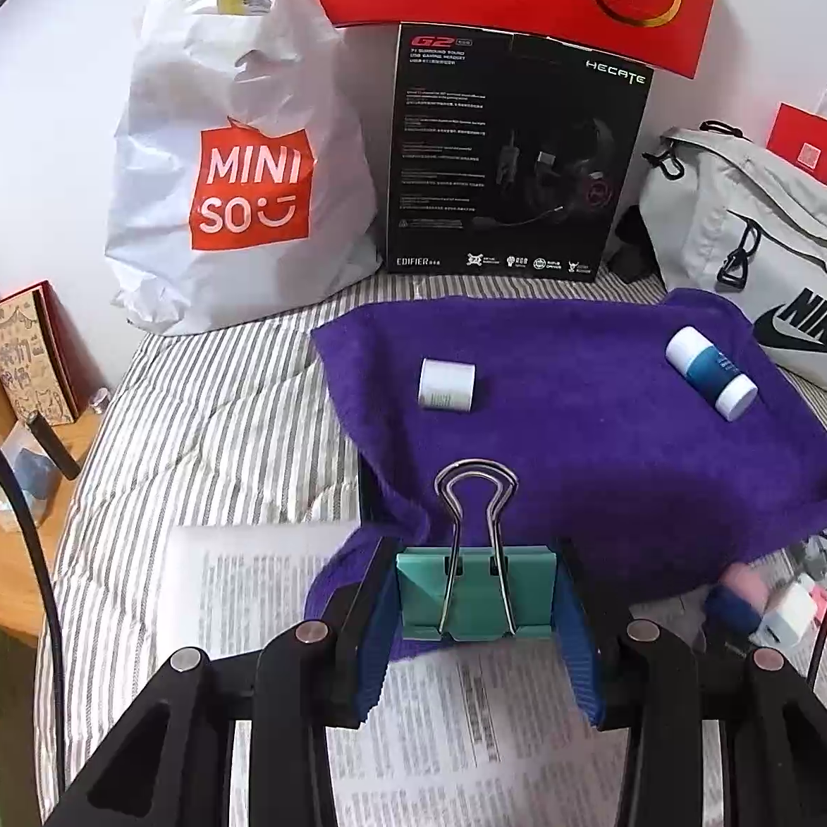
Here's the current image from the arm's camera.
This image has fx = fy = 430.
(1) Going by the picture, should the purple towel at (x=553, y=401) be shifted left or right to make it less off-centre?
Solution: left
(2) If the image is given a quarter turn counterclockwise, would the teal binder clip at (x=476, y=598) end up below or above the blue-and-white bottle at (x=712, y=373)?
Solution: below
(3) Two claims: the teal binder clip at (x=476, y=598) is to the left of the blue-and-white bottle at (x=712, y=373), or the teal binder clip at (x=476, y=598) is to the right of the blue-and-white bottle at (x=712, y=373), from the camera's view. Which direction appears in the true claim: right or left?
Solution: left
